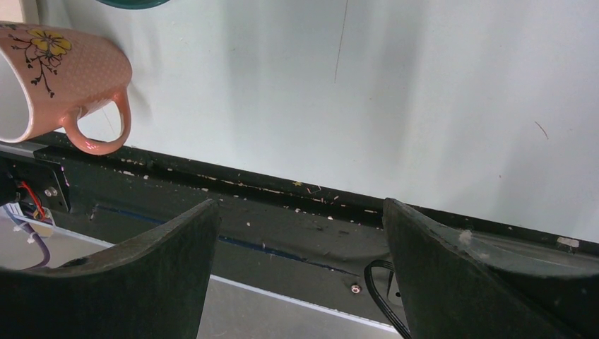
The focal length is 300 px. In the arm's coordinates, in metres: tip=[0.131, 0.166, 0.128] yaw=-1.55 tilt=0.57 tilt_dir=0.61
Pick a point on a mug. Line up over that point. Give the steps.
Mug: at (65, 67)
Where the gripper would land: (349, 137)
Error right in the image ≈ -0.197 m
Error up in the image ≈ 0.056 m
Image right, in the arm's axes = (cos(yaw), sin(yaw)) = (cos(-1.55), sin(-1.55)) = (0.021, -1.000)
Image up, in the arm's axes = (-sin(yaw), cos(yaw)) = (1.000, 0.021)
Move = error right × image right + error up × image up = -0.197 × (0.021, -1.000) + 0.056 × (1.000, 0.021) = (0.052, 0.198) m
Target = tip + move = (0.131, 0.166) + (0.052, 0.198) = (0.183, 0.364) m
Length of the move = √(0.052² + 0.198²) = 0.205 m
Lined up already (within 0.02 m)? 0.205 ≥ 0.02, so no
